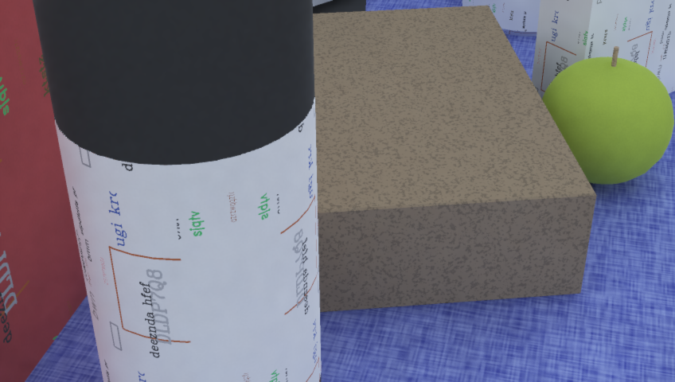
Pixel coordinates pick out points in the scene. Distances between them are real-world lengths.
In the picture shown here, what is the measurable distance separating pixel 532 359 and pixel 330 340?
8.5 cm

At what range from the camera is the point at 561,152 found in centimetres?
44.8

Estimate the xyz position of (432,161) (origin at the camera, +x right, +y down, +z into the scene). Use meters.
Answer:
(0.042, -0.013, 0.442)

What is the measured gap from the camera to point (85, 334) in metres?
0.43

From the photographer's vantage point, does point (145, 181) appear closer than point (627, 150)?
Yes

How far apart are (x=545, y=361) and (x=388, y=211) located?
9.1 cm

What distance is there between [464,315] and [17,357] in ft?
0.62

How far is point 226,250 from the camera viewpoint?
0.28 metres

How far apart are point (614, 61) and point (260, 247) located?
0.914 feet

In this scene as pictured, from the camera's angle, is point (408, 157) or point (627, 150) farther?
point (627, 150)

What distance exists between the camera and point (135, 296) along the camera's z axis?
293 mm

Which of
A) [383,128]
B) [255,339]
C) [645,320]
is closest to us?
[255,339]

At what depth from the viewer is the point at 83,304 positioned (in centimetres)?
45.0

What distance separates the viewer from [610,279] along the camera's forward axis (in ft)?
1.51

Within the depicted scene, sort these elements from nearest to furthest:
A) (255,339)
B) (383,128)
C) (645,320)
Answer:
(255,339)
(645,320)
(383,128)

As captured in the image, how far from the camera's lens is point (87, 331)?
1.426 ft

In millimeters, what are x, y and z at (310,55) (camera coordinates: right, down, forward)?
(-7, -38, 281)

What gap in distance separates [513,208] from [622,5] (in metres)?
0.18

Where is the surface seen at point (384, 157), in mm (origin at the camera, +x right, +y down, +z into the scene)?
(21, -15, 445)

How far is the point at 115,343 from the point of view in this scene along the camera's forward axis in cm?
31.1

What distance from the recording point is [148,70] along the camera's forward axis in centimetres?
24.9

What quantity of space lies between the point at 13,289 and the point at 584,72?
0.29 meters

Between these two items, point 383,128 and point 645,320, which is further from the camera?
point 383,128
